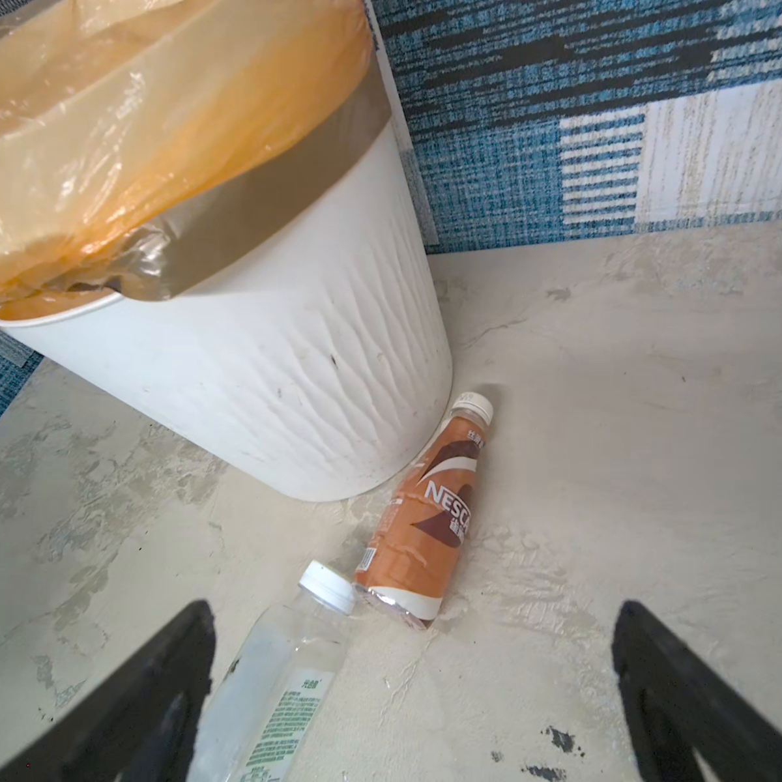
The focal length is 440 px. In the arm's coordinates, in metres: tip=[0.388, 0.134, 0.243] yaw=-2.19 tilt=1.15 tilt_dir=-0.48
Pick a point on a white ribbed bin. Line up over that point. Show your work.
White ribbed bin: pixel (294, 365)
Spot straight below the gripper: (526, 710)
Gap right in the image ≈ -0.079 m
Gap up in the image ≈ 0.134 m
Image right, in the arm's axes = (cos(yaw), sin(yaw)) = (cos(-2.19), sin(-2.19)) = (-0.580, -0.814)
Image up, in the arm's axes = (-sin(yaw), cos(yaw)) = (0.814, -0.580)
Move = gap right × image right + gap up × image up = -0.079 × (-0.580, -0.814) + 0.134 × (0.814, -0.580) = (0.155, -0.013) m
Target = tip + move = (0.388, 0.134) + (0.155, -0.013) = (0.543, 0.121) m
Distance to move = √(0.155² + (-0.013)²) = 0.156 m
Lined up to begin with (within 0.02 m)? 0.156 ≥ 0.02, so no
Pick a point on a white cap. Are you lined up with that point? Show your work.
White cap: pixel (324, 582)
Spot straight below the gripper: (526, 710)
Gap right in the image ≈ -0.113 m
Gap up in the image ≈ 0.066 m
Image right, in the arm's axes = (cos(yaw), sin(yaw)) = (cos(-2.19), sin(-2.19)) = (-0.580, -0.814)
Image up, in the arm's axes = (-sin(yaw), cos(yaw)) = (0.814, -0.580)
Move = gap right × image right + gap up × image up = -0.113 × (-0.580, -0.814) + 0.066 × (0.814, -0.580) = (0.119, 0.054) m
Target = tip + move = (0.388, 0.134) + (0.119, 0.054) = (0.507, 0.188) m
Distance to move = √(0.119² + 0.054²) = 0.131 m
Lined up (within 0.02 m)? 0.131 ≥ 0.02, so no
